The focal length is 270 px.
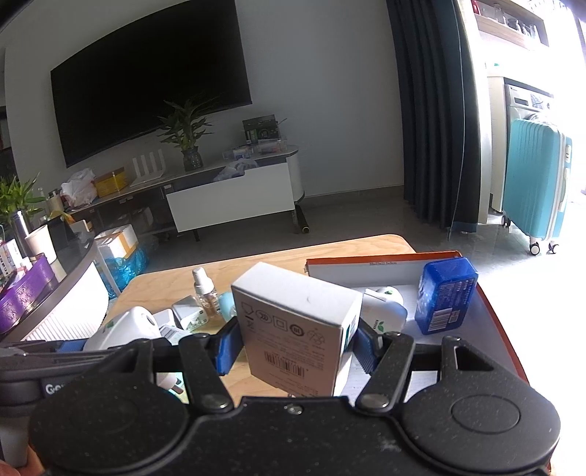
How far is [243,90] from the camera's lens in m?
1.301

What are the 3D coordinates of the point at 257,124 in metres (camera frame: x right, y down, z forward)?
(-0.209, -0.747, 1.397)

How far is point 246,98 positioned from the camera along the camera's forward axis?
1.328m

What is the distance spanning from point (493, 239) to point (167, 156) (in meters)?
1.885

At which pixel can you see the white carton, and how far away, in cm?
[293,326], 10.5 cm

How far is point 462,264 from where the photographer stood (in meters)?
0.252

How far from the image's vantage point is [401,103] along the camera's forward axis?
4.371 ft

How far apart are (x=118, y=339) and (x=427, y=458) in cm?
17.8

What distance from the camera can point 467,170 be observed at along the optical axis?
101.1cm

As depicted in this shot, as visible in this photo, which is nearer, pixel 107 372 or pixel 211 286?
pixel 107 372

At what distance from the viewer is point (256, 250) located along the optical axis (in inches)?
53.53

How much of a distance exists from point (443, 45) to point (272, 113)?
1.004 m

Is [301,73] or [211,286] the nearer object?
[211,286]

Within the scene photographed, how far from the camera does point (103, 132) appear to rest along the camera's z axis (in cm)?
128.5

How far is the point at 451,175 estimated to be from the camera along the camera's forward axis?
1.090 m

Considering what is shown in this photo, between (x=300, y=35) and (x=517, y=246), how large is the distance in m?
1.622

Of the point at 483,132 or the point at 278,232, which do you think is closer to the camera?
the point at 483,132

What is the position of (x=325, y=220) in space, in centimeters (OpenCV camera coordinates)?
(17.2, -21.5, 154.1)
